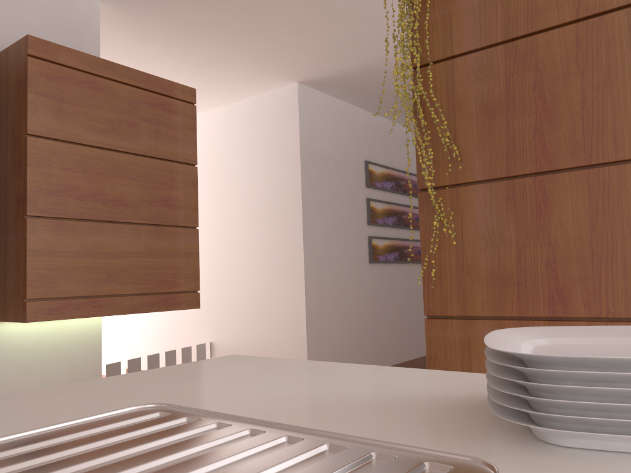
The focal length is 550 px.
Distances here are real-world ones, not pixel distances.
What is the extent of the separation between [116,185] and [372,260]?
2863mm

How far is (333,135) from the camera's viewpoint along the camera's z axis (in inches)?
184

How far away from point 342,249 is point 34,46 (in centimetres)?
288

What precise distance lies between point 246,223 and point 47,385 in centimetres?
228

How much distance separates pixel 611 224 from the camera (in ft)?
4.61

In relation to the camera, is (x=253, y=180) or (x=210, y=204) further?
(x=210, y=204)

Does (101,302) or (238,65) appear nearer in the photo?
(101,302)

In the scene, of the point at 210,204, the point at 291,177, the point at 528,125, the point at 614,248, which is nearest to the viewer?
the point at 614,248

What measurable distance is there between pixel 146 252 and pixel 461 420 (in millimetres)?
2382

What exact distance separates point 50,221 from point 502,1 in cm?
191

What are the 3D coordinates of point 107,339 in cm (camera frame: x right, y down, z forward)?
(-221, 110, 581)

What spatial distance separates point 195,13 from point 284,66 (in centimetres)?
95

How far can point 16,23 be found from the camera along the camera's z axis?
2622 millimetres

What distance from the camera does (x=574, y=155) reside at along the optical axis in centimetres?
146

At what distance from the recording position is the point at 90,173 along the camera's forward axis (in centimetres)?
247

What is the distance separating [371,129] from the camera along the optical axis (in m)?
5.19

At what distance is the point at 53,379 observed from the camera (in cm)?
263

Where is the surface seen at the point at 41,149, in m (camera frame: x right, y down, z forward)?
(-1.15, -0.37, 2.30)

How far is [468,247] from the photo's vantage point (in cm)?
163

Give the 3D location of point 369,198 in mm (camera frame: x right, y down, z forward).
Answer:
(496, -349, 5026)

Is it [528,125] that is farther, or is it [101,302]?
[101,302]

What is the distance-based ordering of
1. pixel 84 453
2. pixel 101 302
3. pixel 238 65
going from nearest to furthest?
1. pixel 84 453
2. pixel 101 302
3. pixel 238 65

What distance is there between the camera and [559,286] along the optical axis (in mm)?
1473
